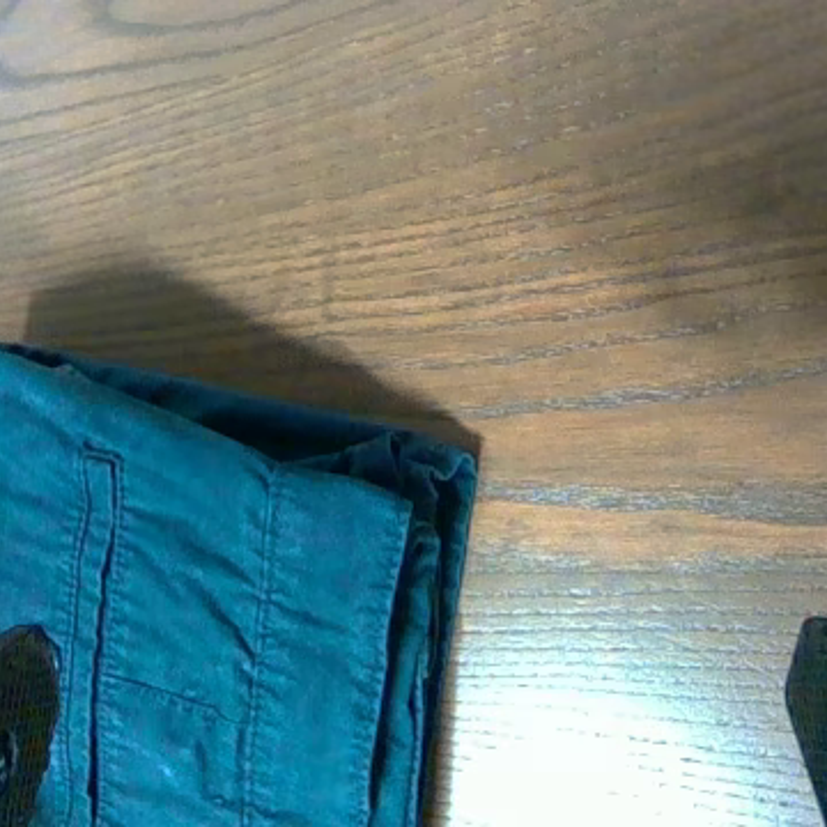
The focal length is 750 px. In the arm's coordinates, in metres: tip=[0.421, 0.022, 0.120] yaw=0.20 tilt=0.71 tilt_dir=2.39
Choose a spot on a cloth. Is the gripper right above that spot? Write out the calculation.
Cloth: at (221, 531)
Spot straight below the gripper: (622, 587)
Offset right in the picture ≈ -0.107 m
Offset up in the picture ≈ 0.015 m
Picture right, in the arm's axes = (cos(yaw), sin(yaw)) = (cos(0.20), sin(0.20)) = (0.980, 0.199)
Picture up, in the arm's axes = (-sin(yaw), cos(yaw)) = (-0.199, 0.980)
Move = offset right × picture right + offset up × picture up = -0.107 × (0.980, 0.199) + 0.015 × (-0.199, 0.980) = (-0.108, -0.007) m
Goal = tip + move = (0.421, 0.022) + (-0.108, -0.007) = (0.313, 0.015) m
Length of the move = √((-0.108)² + (-0.007)²) = 0.108 m
Lined up (within 0.02 m)? 0.108 ≥ 0.02, so no
